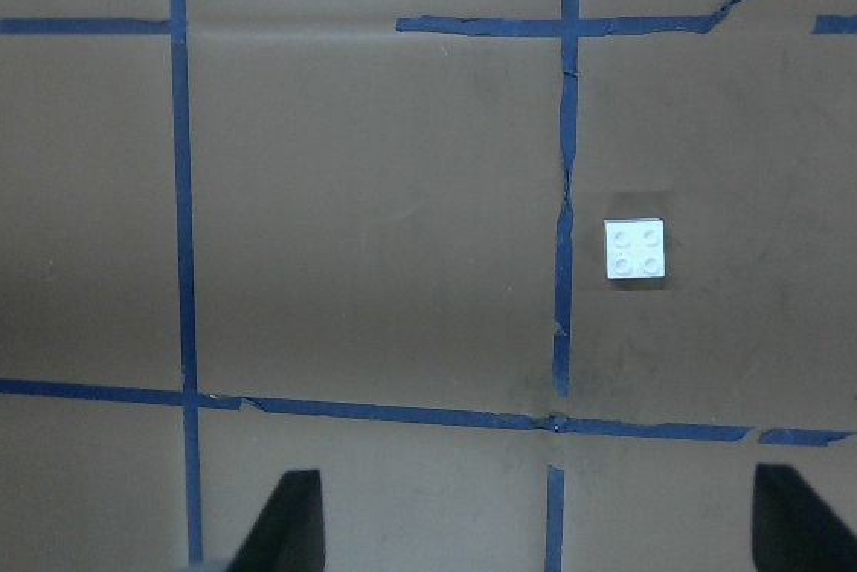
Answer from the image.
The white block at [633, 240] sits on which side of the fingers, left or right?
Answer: right
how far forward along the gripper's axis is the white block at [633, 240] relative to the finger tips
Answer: 24.4 cm
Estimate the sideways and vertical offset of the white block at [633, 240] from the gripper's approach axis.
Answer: 7.3 cm to the right and 2.5 cm up
